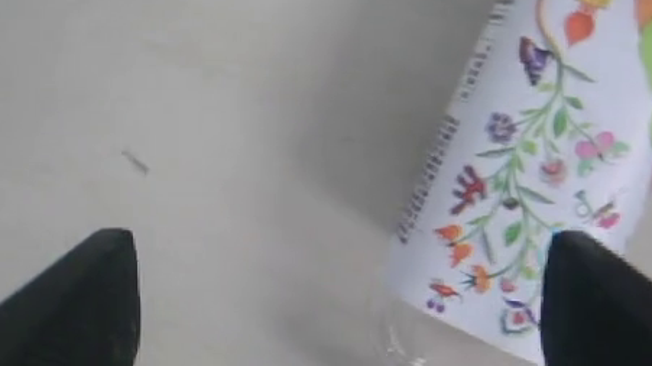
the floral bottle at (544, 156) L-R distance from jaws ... right 5.3 centimetres
